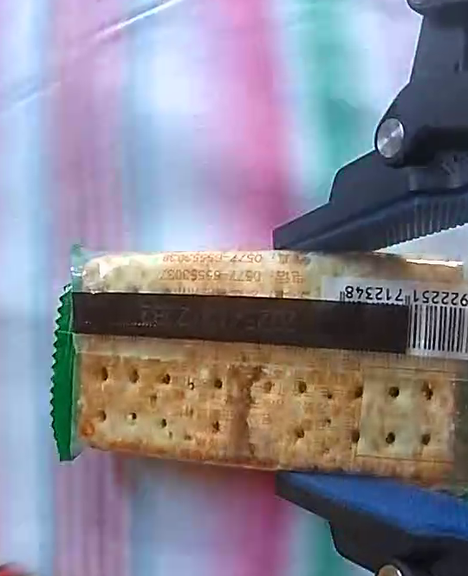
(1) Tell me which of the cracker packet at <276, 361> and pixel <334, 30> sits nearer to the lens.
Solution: Should be the cracker packet at <276, 361>.
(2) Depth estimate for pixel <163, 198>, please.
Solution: Estimated at 141 mm.
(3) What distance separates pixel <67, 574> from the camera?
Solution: It's roughly 139 mm from the lens.
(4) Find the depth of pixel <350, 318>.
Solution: Approximately 109 mm.
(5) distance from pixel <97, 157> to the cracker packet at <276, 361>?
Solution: It comes to 79 mm.
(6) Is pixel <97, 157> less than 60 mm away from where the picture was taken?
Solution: no
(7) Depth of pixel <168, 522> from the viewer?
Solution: That's 134 mm.
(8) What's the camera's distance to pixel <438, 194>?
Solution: Estimated at 79 mm.
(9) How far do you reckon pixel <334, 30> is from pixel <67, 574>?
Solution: Estimated: 177 mm.
